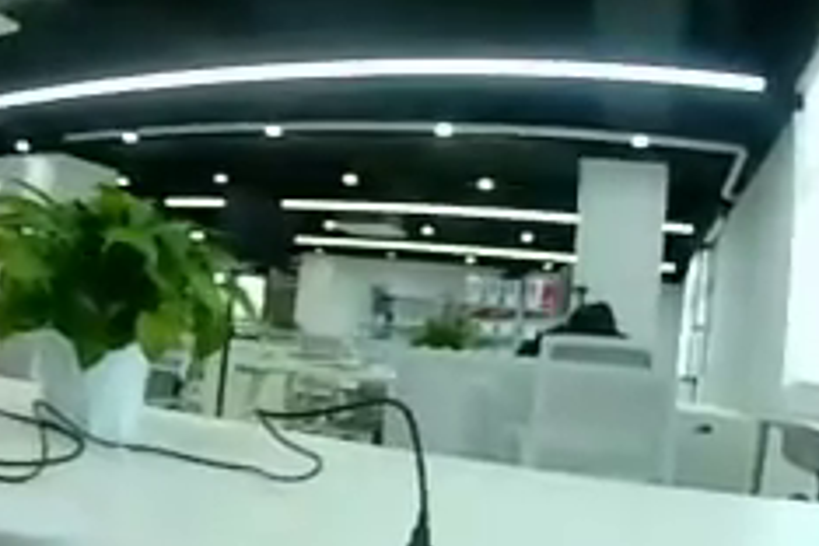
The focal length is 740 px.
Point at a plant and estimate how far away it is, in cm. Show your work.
Location: (103, 271)
Edges: (98, 194), (98, 362)
Size in the image = 362 - 194 = 168 px
True size ≈ 19.9 cm
Depth = focal length * true size / size in the image = 740 * 19.9 / 168 = 87.7 cm
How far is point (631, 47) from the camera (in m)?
3.705
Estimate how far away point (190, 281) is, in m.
0.863
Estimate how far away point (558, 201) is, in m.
5.237
